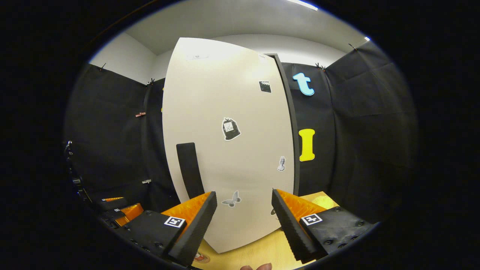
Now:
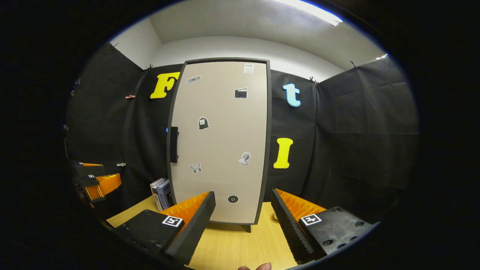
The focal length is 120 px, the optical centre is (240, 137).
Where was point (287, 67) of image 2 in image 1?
[291, 57]
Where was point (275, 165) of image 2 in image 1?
[301, 159]
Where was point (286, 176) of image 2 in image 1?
[313, 168]
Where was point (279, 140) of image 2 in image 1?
[301, 132]
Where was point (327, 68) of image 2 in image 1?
[330, 53]
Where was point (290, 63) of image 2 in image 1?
[292, 52]
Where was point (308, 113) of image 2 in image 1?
[324, 99]
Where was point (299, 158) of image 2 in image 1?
[323, 147]
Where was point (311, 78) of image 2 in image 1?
[317, 65]
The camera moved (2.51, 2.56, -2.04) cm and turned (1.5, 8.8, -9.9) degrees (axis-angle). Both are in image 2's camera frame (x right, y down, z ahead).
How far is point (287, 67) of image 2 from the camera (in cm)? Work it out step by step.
In image 1: (291, 57)
Lens distortion: too large to triangulate
Depth by eye ≈ 100.6 cm
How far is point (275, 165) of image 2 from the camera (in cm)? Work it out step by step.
In image 1: (301, 159)
Lens distortion: too large to triangulate
Depth by eye ≈ 94.2 cm
